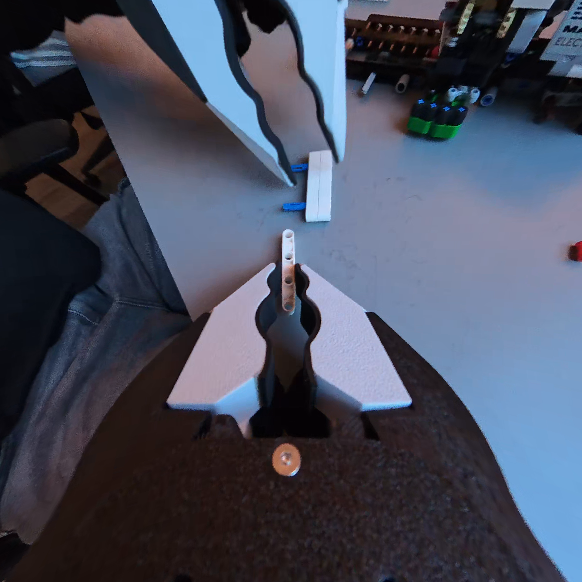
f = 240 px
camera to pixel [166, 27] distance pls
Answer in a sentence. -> From the viewpoint of this photo, pixel [166, 27] is 11.0 cm away.
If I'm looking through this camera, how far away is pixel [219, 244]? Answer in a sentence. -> Seen from the camera, pixel [219, 244] lies at a depth of 17.5 cm.
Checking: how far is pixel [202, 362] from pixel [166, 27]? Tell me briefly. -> Straight-line distance, pixel [202, 362] to pixel [166, 27]: 14.8 cm.
